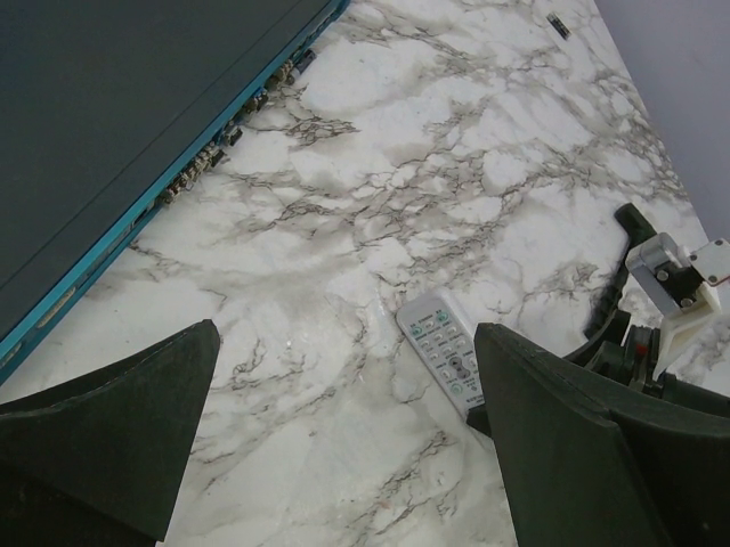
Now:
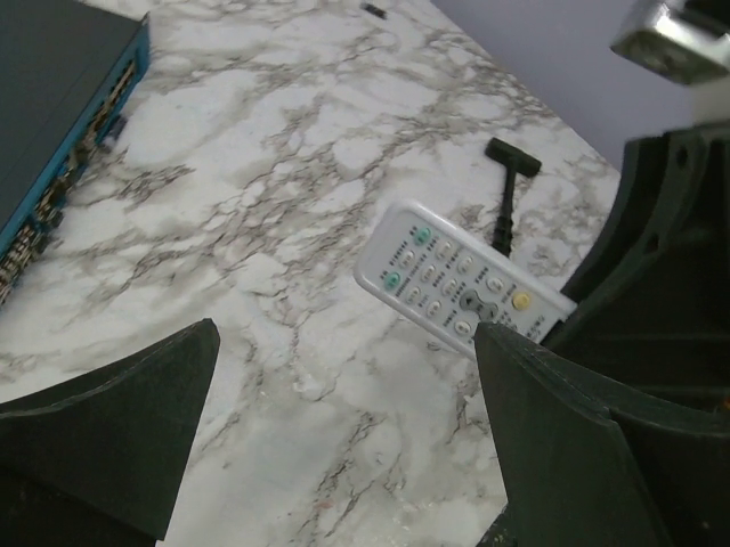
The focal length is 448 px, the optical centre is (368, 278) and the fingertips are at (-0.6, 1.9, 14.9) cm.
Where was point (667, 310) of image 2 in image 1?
out of view
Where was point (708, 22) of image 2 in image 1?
out of view
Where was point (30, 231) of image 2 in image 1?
[212, 142]
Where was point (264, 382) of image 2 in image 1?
[364, 367]
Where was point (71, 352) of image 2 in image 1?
[210, 272]
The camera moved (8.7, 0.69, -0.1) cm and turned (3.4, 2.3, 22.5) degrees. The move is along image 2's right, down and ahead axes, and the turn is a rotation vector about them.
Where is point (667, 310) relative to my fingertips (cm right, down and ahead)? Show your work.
Match in image 1: out of view, so can't triangulate
Depth ≈ 17.5 cm
Right of the camera ≈ 11.9 cm
Down from the camera ≈ 1.2 cm
Offset = (right, down, depth) − fingertips = (11.9, 1.2, 17.5) − (-0.6, 1.9, 14.9) = (12.5, -0.7, 2.6) cm
Between the fingers? no
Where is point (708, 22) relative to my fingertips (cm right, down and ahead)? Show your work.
Match in image 1: out of view, so can't triangulate
Depth ≈ 15.9 cm
Right of the camera ≈ 12.2 cm
Down from the camera ≈ -9.2 cm
Offset = (right, down, depth) − fingertips = (12.2, -9.2, 15.9) − (-0.6, 1.9, 14.9) = (12.8, -11.1, 1.0) cm
Between the fingers? no
